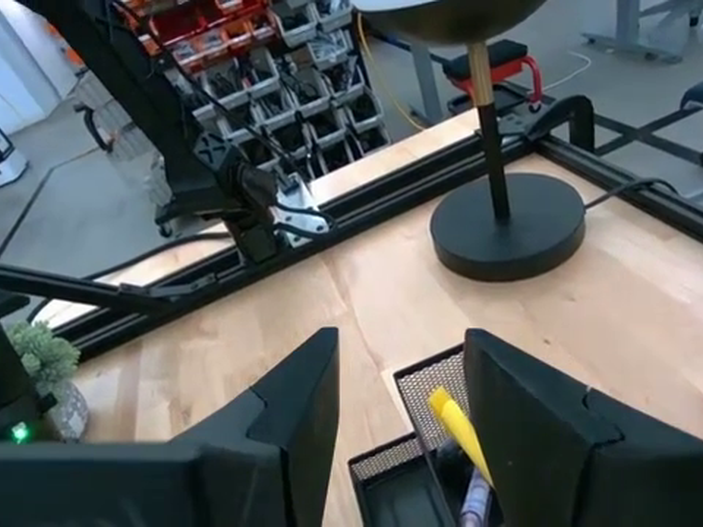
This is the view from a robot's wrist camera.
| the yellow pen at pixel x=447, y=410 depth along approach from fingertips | 10.0 centimeters |
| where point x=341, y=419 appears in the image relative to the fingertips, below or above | Below |
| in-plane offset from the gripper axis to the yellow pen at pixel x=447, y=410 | Right by 3.6 centimeters; down by 9.5 centimeters |
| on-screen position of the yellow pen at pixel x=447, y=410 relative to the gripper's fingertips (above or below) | Below |
